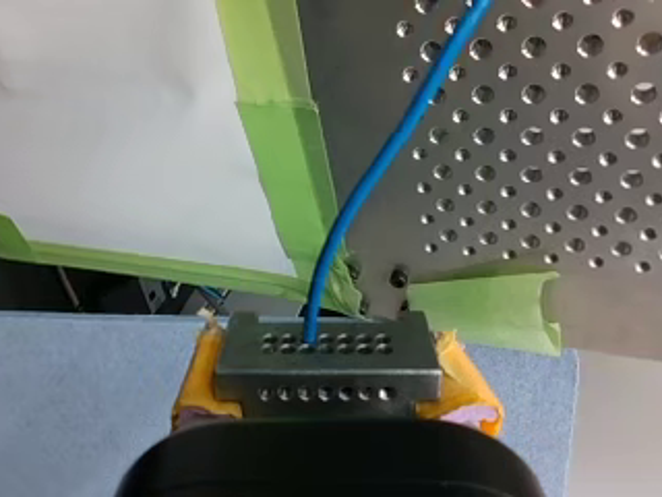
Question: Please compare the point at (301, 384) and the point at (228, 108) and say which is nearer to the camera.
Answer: point at (301, 384)

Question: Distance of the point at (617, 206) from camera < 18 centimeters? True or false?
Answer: false

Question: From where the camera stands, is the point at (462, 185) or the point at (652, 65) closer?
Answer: point at (652, 65)

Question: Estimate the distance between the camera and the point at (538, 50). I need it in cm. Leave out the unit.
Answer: 24.8

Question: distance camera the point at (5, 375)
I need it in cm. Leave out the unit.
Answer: 49.6

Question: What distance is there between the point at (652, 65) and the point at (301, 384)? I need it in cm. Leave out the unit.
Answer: 20.5

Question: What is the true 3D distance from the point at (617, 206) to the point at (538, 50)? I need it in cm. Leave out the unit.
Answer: 8.2

